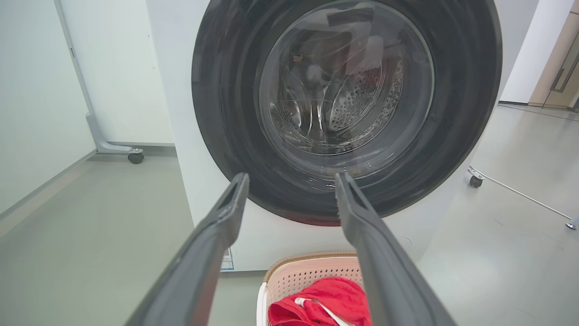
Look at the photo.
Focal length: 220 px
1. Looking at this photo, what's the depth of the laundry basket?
52.4 cm
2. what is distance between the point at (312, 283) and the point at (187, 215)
45.6 cm
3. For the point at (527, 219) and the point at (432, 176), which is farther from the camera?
The point at (527, 219)
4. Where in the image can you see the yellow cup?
The camera can't see the yellow cup from here.
